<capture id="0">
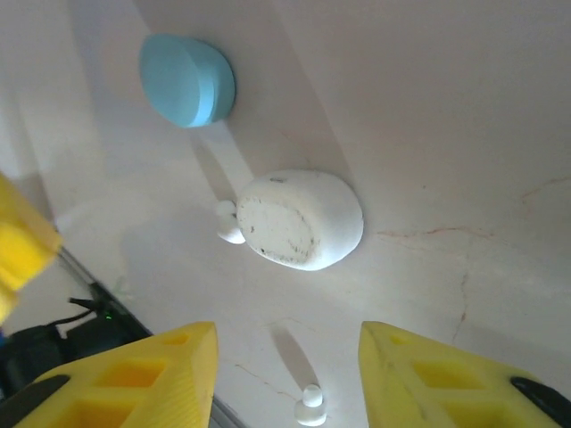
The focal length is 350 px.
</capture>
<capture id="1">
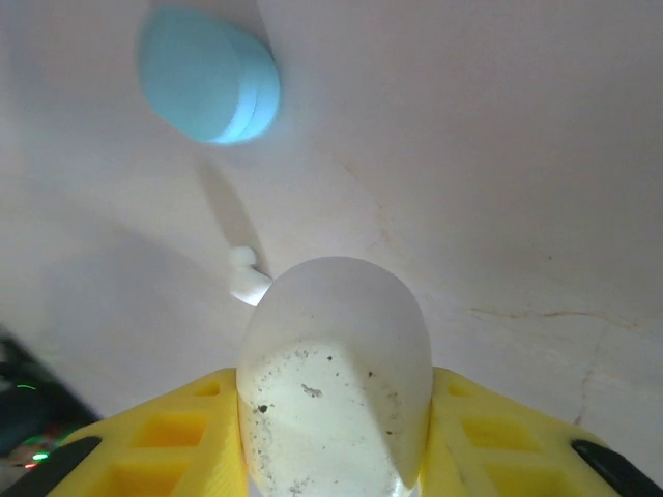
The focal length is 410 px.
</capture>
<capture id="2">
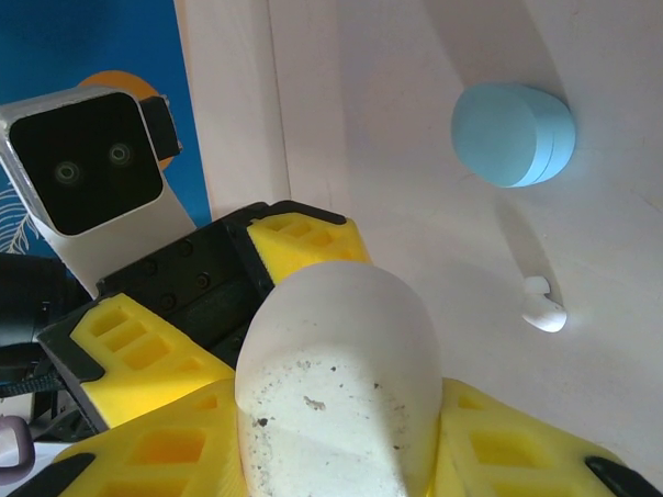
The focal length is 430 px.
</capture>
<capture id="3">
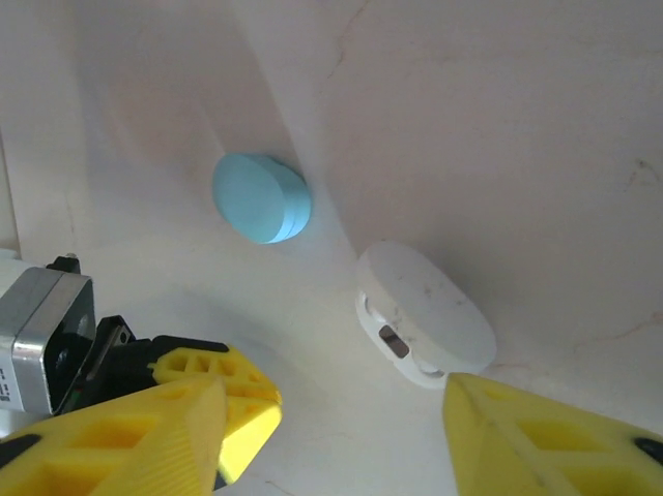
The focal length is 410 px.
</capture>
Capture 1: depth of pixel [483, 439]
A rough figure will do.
Roughly 7 centimeters

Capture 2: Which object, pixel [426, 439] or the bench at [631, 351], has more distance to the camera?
The bench at [631, 351]

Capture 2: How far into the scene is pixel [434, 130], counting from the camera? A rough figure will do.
Roughly 28 centimeters

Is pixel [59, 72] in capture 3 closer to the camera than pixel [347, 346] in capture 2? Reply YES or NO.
NO

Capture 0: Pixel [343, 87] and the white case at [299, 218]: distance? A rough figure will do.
Roughly 5 centimeters

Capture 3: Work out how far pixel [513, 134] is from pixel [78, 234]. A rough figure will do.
Roughly 44 centimeters

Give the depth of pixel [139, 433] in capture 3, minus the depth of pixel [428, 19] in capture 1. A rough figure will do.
-4 centimeters

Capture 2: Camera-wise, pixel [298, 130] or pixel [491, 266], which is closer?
Pixel [491, 266]

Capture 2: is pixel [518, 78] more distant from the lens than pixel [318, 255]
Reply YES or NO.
YES

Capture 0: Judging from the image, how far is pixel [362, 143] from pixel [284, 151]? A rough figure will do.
Roughly 4 centimeters

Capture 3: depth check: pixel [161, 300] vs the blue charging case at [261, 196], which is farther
Pixel [161, 300]

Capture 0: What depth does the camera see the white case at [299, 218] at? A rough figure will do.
Roughly 13 centimeters

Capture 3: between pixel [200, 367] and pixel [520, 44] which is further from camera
Pixel [200, 367]

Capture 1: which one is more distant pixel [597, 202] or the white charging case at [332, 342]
Pixel [597, 202]

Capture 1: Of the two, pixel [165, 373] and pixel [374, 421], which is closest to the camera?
Pixel [374, 421]

